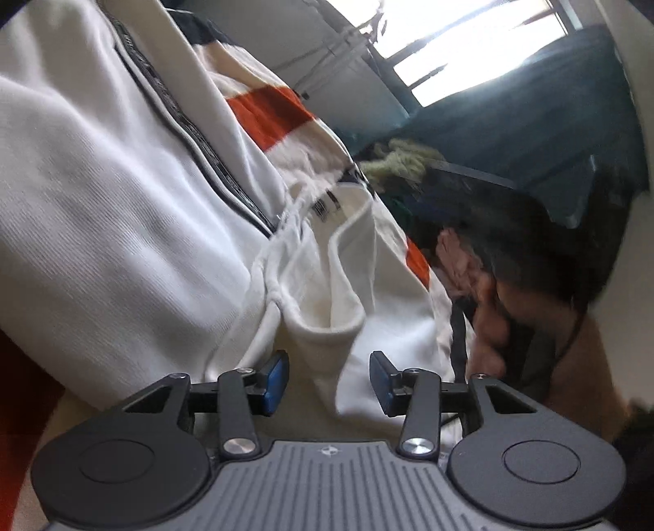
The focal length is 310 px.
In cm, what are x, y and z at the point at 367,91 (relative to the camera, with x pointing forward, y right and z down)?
(131.5, 19.0, -99.5)

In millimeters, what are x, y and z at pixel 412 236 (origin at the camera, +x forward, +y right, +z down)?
(1299, 363, -219)

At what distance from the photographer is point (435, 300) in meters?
0.620

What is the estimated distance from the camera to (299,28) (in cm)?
108.4

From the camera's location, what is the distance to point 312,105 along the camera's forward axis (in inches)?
52.87

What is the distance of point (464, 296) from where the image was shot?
1299 millimetres

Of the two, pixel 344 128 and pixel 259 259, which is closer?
pixel 259 259

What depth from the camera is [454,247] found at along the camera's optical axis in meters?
1.347

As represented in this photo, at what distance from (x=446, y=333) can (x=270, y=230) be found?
0.480m

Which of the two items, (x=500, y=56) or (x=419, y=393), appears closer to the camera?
(x=419, y=393)

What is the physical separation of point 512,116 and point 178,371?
181.5 cm

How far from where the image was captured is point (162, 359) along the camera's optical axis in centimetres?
10.5

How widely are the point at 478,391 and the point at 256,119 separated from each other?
375mm

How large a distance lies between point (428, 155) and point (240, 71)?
3.948ft

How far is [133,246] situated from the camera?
4.06 inches

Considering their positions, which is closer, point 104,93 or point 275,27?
point 104,93

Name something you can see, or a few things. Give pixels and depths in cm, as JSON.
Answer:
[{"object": "white zip-up jacket", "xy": [123, 184], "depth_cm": 10.5}, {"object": "dark zipper", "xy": [193, 132], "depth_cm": 19.6}]

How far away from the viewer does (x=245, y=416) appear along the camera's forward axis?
0.240 ft
